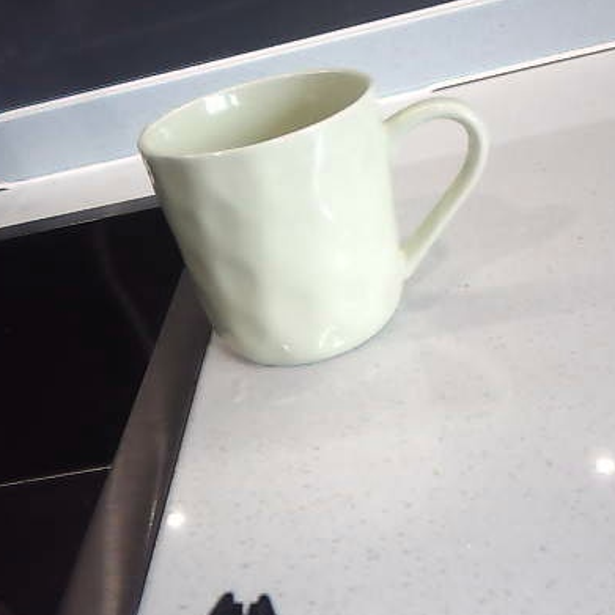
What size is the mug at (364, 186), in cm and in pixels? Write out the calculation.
Real span ≈ 12.4 cm
Endpoints: (184, 261), (486, 137)
Span in the image = √((486 - 184)² + (261 - 137)²) = 326 px
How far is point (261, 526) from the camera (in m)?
0.22
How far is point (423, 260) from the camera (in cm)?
33.4
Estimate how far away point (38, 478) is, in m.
0.58
